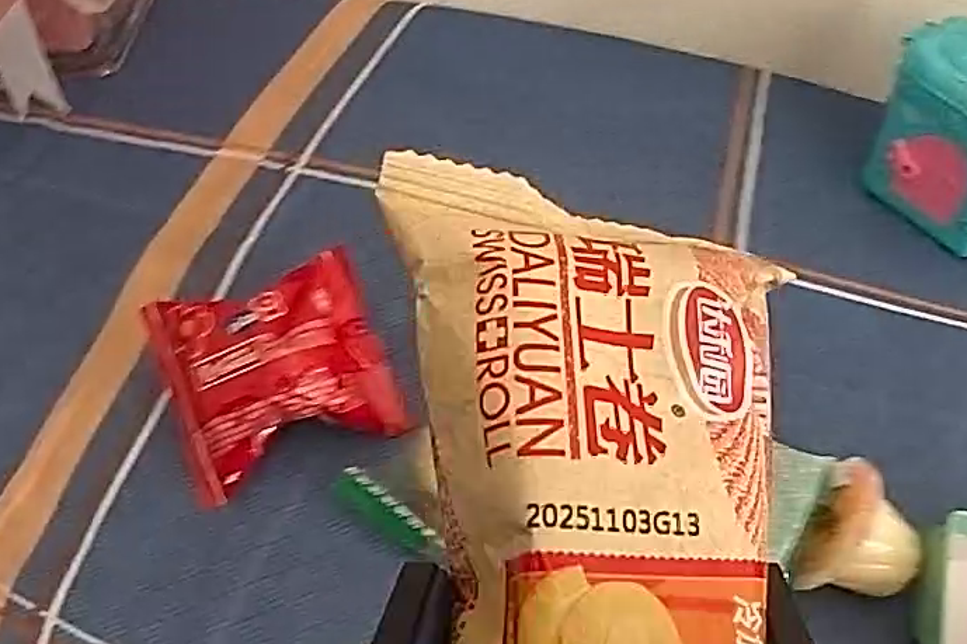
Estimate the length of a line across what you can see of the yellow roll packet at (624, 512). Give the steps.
Actual size ≈ 3.9 cm
Endpoints: (442, 523), (768, 504)
Size in pixels = √((768 − 442)² + (523 − 504)²) = 327 px
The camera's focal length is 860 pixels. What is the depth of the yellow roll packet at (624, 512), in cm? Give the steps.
Depth = focal length × actual size / size in pixels = 860 × 3.9 / 327 = 10.3 cm
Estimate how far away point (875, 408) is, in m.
0.32
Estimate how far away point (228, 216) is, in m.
0.35
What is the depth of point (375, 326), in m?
0.32
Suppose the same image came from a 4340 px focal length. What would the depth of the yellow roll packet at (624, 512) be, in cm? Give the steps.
Depth = focal length × actual size / size in pixels = 4340 × 3.9 / 327 = 51.8 cm
